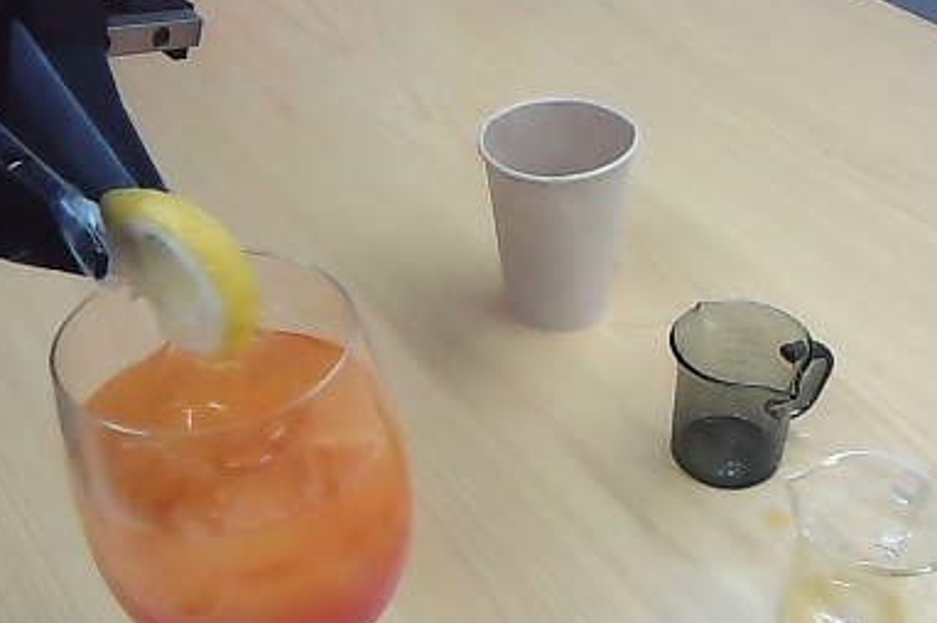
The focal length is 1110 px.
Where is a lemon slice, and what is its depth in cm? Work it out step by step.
Location: (187, 268)
Edges: (122, 189), (242, 341)
Apparent size = √((242 − 122)² + (341 − 189)²) = 194 px
Actual size ≈ 4.2 cm
Depth = focal length × actual size / apparent size = 1110 × 4.2 / 194 = 24.0 cm
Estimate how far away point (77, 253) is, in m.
0.245
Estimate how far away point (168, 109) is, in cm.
73.7
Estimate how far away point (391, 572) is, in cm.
27.2
